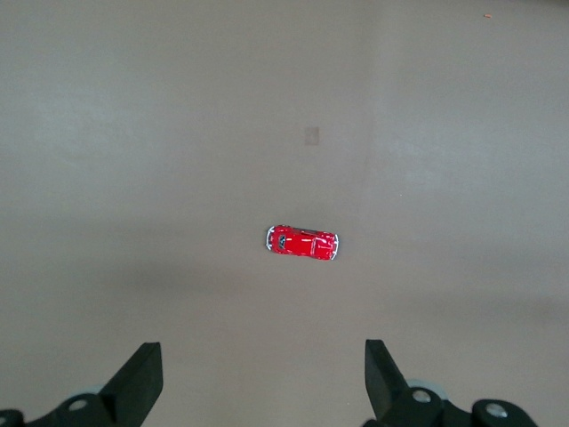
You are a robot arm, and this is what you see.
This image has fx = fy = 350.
In this image, is the car narrower than 2.2 centimetres? Reply YES or NO.

NO

Measure the car for me, longest side.

Probably 11.8 centimetres.

